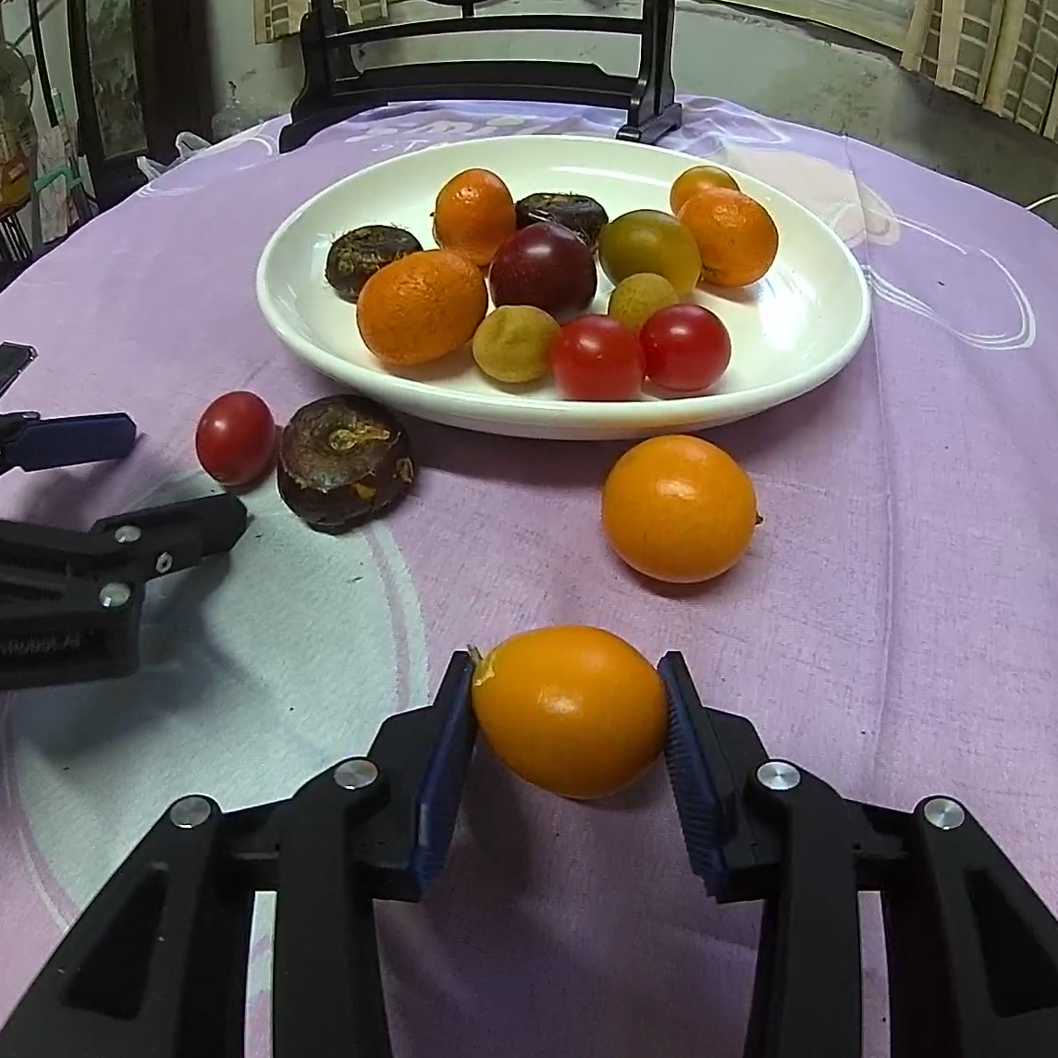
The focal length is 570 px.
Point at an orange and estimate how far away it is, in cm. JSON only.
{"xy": [568, 705], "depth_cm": 9.7}
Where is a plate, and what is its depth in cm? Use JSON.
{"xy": [799, 326], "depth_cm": 21.1}
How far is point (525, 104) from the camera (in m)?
0.435
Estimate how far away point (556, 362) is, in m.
0.162
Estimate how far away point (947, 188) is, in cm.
35.5
